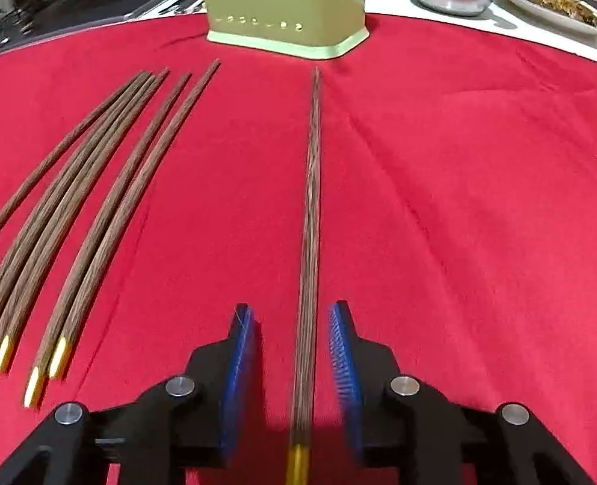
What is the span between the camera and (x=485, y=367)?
0.117 meters

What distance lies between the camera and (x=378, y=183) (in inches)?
6.87

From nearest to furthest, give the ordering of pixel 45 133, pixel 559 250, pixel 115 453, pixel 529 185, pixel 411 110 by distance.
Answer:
1. pixel 115 453
2. pixel 559 250
3. pixel 529 185
4. pixel 411 110
5. pixel 45 133

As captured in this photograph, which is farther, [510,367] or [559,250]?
[559,250]

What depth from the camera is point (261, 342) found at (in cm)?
13.1

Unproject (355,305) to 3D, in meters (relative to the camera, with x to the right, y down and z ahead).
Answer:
(0.021, 0.024, 0.138)

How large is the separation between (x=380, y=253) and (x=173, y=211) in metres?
0.099

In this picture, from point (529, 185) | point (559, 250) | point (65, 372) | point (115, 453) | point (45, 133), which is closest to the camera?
point (115, 453)

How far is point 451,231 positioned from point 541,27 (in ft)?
1.308

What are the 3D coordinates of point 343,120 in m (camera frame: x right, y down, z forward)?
(0.027, -0.071, 0.207)

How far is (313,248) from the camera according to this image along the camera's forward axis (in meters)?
0.153

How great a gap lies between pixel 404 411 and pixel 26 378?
0.486 feet

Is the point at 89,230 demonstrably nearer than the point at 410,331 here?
No

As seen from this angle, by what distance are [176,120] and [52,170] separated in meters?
0.093

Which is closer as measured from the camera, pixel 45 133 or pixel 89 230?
pixel 89 230

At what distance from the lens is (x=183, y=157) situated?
196 millimetres

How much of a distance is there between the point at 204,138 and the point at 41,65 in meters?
0.331

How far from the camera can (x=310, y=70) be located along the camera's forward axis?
0.815 ft

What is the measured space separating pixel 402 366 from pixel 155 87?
25.0 cm

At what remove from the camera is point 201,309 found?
0.459 ft

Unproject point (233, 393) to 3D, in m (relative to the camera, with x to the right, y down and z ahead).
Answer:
(-0.015, 0.036, 0.082)

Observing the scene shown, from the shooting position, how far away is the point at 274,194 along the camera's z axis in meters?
0.174

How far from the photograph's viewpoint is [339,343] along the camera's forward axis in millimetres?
105
